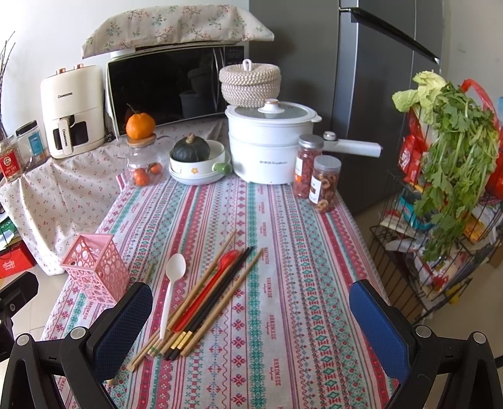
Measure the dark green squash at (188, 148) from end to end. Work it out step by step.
Real size ≈ 10.2 cm
Endpoints: (172, 148), (210, 148)
Size in the image = 210 - 172 = 38 px
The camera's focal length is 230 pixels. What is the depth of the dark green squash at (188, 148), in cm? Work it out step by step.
Distance from the camera = focal length · real size / size in the image = 230 · 10.2 / 38 = 61.7 cm
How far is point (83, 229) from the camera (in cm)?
65.9
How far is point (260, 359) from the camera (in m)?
0.264
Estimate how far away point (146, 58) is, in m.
0.523
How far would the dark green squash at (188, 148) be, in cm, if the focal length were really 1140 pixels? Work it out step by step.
Distance from the camera = focal length · real size / size in the image = 1140 · 10.2 / 38 = 306.0 cm
